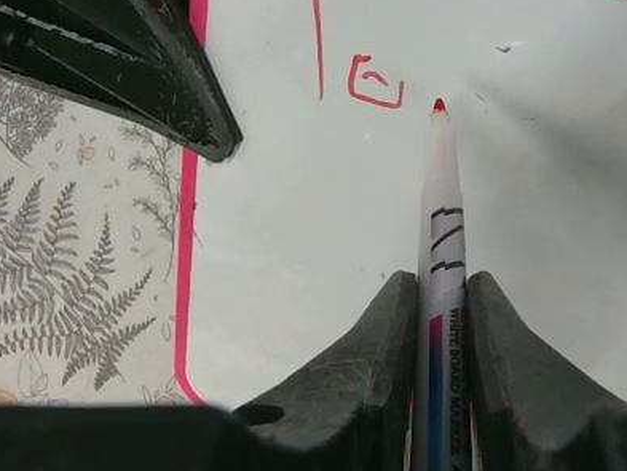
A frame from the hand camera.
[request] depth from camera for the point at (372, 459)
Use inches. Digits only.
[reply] 2.6
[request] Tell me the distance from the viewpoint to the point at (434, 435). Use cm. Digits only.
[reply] 11.2
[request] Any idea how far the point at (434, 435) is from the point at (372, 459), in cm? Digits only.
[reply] 4.9
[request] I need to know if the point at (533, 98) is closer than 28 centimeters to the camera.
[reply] yes
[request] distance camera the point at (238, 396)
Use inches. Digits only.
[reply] 13.6
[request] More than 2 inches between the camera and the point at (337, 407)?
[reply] yes
